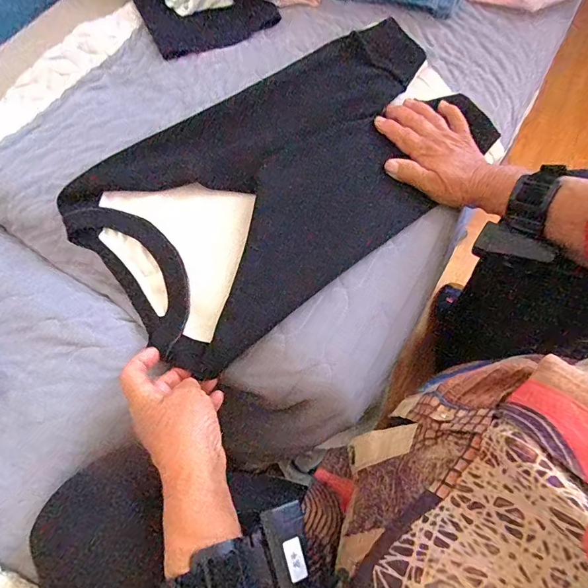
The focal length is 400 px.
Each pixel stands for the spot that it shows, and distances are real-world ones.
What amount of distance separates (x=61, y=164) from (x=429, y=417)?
45.9 cm

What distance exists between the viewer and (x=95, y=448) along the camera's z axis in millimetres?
363

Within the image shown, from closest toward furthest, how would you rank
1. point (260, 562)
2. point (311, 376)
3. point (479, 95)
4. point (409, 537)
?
point (409, 537) → point (260, 562) → point (311, 376) → point (479, 95)

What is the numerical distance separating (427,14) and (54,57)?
490 millimetres

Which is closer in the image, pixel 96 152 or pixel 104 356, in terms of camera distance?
pixel 104 356

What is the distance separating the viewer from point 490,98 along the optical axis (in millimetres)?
529

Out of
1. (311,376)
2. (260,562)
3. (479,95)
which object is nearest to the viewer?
(260,562)

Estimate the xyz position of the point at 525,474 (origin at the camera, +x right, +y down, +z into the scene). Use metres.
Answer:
(0.096, 0.074, 0.167)

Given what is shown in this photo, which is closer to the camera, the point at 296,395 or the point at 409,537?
the point at 409,537

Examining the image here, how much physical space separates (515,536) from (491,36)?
61.3 centimetres

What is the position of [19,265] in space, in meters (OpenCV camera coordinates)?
(-0.290, -0.030, 0.427)

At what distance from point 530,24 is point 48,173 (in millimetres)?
659

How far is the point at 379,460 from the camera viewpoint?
0.299 meters

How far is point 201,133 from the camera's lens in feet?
1.461

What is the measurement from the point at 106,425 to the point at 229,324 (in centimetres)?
14.4

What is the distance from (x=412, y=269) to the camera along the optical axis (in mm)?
424

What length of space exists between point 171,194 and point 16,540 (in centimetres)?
33.7

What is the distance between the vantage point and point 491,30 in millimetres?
549

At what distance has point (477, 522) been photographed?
0.179 metres

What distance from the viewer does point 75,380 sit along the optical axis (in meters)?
0.375

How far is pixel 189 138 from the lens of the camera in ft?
1.445

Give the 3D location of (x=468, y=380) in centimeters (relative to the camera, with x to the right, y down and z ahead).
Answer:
(12.3, 6.1, 28.6)

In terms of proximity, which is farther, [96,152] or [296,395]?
[96,152]
